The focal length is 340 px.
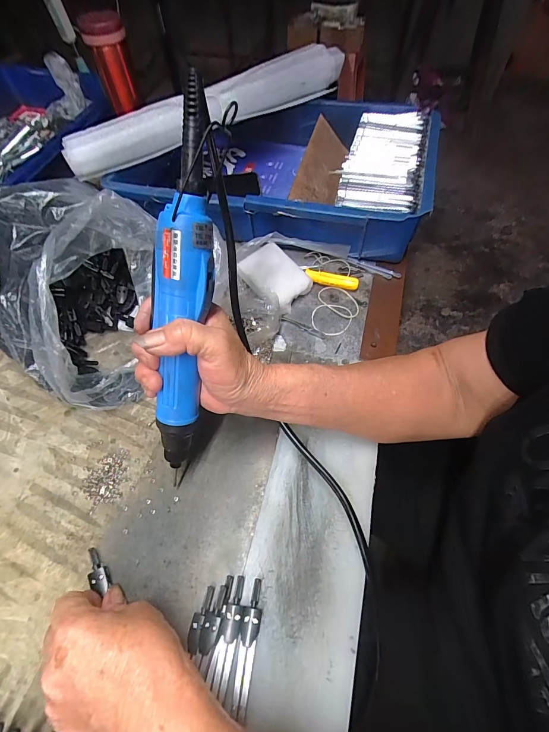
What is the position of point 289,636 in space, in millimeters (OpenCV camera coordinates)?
(11, 198, 251)

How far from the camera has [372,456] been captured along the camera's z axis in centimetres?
31.7

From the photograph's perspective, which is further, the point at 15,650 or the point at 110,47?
the point at 110,47

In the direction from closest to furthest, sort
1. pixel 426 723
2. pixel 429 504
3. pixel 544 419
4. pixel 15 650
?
pixel 544 419 < pixel 15 650 < pixel 426 723 < pixel 429 504

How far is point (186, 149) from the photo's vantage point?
20.3 cm

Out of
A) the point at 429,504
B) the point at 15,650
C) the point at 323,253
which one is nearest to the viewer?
the point at 15,650

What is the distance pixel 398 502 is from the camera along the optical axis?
39.5 cm

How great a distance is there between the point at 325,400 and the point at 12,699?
317 mm

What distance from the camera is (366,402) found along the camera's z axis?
0.284 m

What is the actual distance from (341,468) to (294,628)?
126 millimetres

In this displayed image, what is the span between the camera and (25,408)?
0.370 meters

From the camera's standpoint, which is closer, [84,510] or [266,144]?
[84,510]

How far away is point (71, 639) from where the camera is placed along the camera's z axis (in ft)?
0.673

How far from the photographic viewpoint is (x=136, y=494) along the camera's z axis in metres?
0.321

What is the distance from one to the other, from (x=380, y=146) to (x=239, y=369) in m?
0.407

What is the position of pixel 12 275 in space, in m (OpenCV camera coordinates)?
(-0.266, -0.092, 0.348)

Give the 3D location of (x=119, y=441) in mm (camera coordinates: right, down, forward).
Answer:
(-157, 77, 347)

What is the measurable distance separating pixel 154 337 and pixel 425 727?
15.45 inches

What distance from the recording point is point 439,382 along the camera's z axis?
28.8cm

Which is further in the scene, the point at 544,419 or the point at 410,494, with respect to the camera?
the point at 410,494

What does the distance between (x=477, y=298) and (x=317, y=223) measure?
3.186 feet

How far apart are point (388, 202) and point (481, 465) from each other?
311mm

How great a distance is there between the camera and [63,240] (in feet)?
0.962
